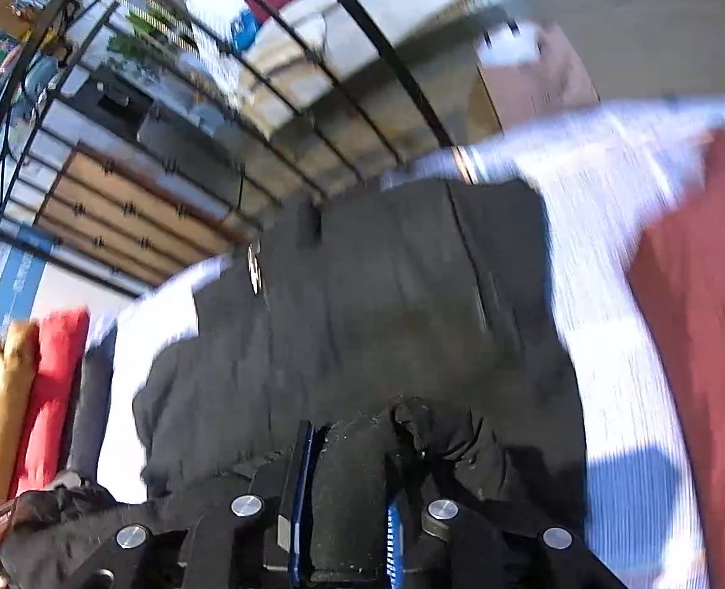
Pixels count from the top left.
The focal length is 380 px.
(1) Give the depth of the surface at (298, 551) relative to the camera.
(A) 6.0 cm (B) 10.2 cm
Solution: A
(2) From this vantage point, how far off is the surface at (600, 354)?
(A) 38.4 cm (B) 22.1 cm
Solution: B
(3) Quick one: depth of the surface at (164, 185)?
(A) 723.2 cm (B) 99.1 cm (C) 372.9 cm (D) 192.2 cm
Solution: B
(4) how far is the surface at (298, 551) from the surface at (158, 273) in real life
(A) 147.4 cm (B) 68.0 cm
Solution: A
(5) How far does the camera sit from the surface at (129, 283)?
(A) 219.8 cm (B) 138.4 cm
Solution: B
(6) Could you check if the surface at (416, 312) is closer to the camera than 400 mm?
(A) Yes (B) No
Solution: A
